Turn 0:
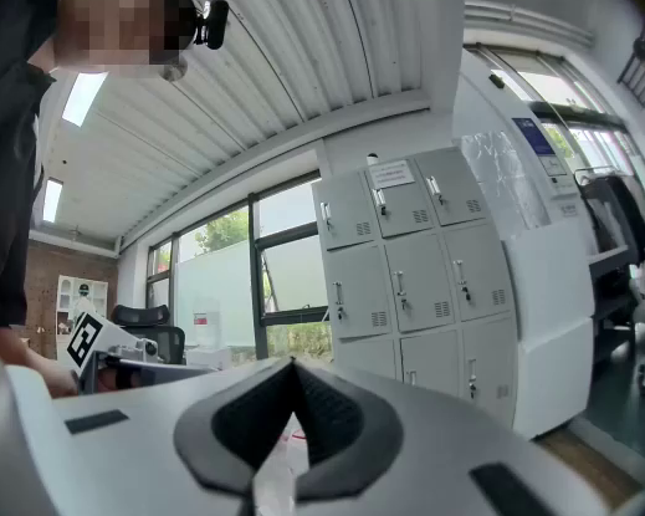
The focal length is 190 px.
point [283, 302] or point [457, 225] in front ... Point [457, 225].
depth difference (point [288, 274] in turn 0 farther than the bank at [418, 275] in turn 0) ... 1.03m.
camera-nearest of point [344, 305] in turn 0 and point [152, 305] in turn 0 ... Point [344, 305] in turn 0.
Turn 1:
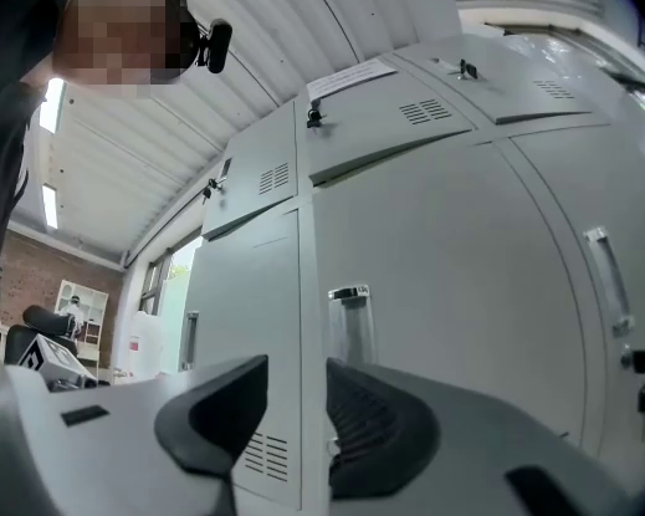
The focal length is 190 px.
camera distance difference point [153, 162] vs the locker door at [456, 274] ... 1.27m.
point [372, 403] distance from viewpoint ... 0.06m.
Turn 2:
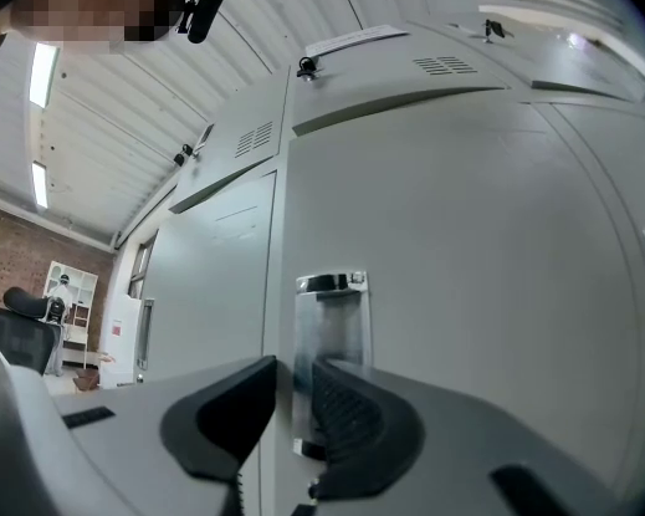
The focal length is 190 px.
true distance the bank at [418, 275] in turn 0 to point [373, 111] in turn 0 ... 1.60m.
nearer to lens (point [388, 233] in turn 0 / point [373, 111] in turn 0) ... Point [388, 233] in turn 0.
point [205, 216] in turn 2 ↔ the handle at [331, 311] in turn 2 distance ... 0.23m.
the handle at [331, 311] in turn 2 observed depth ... 0.11m.
